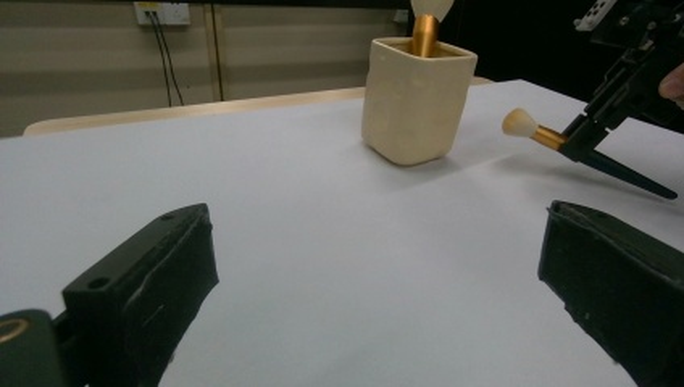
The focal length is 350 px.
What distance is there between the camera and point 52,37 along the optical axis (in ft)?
3.543

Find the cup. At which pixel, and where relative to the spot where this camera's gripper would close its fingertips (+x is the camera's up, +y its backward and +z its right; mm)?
(415, 100), offset (90, -197, 55)

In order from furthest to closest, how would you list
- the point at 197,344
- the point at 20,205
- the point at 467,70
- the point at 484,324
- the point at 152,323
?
the point at 467,70 → the point at 20,205 → the point at 484,324 → the point at 197,344 → the point at 152,323

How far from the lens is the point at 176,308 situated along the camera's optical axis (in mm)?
75

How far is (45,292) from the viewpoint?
7.89 inches

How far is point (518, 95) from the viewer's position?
23.71 inches

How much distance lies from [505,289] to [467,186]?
0.129 m

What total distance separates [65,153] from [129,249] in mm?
337

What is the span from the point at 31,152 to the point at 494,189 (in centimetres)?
43.7

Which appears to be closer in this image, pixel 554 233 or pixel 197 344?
pixel 554 233

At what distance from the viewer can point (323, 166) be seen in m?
0.346

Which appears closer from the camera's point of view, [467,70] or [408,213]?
[408,213]

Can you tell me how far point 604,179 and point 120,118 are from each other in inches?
23.14

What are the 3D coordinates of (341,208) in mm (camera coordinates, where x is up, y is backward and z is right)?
(-12, -290, -1)

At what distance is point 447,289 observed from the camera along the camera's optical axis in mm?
229

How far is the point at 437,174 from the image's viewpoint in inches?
13.86

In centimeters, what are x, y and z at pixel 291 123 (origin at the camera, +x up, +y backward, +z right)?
(8.5, -42.2, -6.2)

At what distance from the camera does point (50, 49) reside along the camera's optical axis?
1.091 meters
